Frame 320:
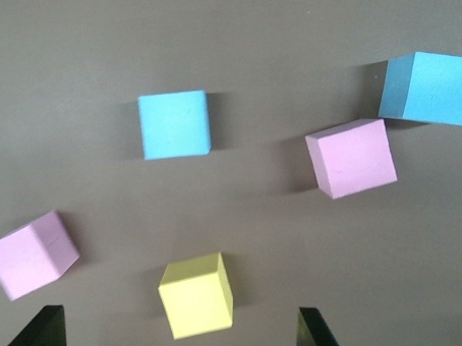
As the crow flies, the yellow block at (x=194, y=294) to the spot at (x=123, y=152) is 17.2 centimeters.
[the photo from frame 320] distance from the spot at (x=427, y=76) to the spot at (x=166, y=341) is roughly 40.0 centimeters
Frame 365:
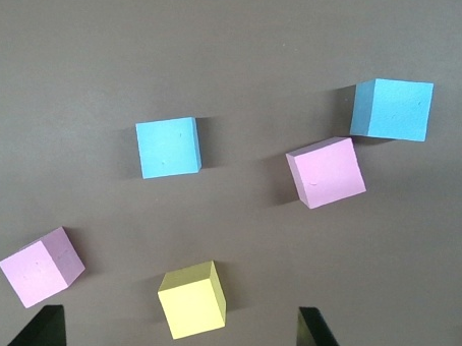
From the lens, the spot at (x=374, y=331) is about 51.1 centimeters away.
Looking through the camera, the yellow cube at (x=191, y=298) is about 43.7 centimeters away.
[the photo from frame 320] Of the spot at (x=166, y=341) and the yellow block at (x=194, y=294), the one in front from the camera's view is the yellow block at (x=194, y=294).
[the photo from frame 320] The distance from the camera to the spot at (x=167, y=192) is 43.9 centimeters.
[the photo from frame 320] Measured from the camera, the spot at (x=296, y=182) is 43.9 centimeters away.
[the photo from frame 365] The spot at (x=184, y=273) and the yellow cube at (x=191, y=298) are 4.6 centimeters apart.
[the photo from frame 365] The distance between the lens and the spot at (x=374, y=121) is 41.7 centimeters.
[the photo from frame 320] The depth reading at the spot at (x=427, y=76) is 36.4 centimeters.
